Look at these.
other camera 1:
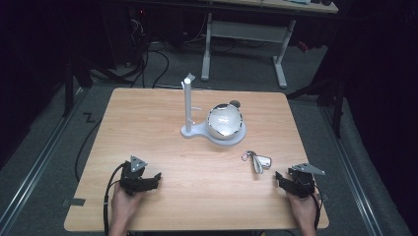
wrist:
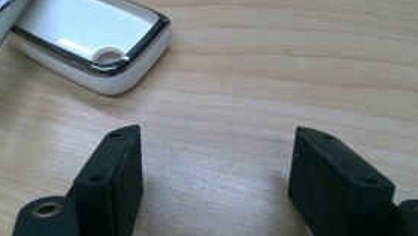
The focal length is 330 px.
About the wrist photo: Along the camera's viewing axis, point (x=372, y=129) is 0.127 m out.
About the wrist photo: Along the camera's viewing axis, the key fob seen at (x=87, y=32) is 0.126 m out.
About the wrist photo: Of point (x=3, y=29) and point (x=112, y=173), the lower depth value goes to point (x=112, y=173).
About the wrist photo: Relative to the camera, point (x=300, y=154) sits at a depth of 0.091 m.
